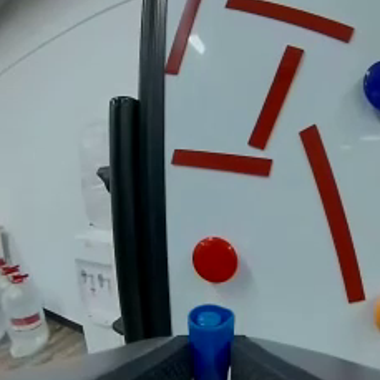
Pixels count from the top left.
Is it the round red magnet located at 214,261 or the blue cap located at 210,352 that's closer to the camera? The blue cap
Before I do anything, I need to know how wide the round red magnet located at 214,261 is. 2.9 centimeters
